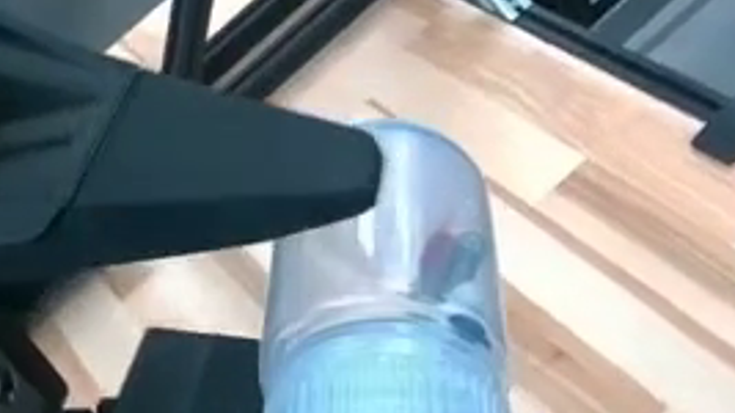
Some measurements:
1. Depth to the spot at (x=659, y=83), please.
56.1 centimeters from the camera.
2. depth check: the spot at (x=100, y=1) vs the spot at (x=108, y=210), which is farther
The spot at (x=100, y=1) is more distant.
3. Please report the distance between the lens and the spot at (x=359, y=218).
11.7 centimeters, roughly.
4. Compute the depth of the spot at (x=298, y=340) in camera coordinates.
I'd estimate 10.9 centimeters.
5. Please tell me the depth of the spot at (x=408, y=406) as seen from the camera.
That's 10.0 centimeters.
